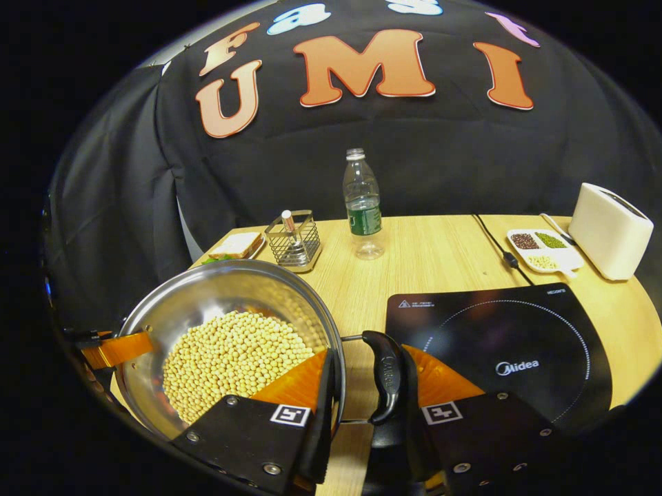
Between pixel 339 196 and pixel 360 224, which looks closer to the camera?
pixel 360 224

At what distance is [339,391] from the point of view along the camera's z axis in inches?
3.90

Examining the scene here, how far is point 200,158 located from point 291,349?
2.532ft

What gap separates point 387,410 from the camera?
0.077 meters

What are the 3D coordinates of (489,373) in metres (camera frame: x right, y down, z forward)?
(0.147, 0.139, 0.138)

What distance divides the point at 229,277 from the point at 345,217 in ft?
1.615

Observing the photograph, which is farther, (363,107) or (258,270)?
(363,107)

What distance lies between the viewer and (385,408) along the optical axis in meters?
0.079

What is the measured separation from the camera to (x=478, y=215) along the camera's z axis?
0.501m

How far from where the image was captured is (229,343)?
21.7 cm

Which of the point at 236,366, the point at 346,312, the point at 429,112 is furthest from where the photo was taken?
the point at 429,112

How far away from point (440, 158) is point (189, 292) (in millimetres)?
643

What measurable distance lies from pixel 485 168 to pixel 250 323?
67.6cm

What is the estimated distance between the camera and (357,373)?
0.695 feet

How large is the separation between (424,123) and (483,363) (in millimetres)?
599

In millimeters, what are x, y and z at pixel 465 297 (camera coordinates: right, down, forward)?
(170, 72, 239)

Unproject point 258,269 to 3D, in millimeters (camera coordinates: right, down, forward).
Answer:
(-77, 25, 225)

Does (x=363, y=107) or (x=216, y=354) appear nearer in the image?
(x=216, y=354)

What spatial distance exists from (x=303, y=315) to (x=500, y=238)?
456mm

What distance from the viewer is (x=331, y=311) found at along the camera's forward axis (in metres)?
0.333

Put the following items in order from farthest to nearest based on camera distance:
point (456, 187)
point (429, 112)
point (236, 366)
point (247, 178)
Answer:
point (247, 178) > point (456, 187) > point (429, 112) > point (236, 366)

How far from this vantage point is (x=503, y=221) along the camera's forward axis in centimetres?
44.6

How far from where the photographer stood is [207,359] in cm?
19.9
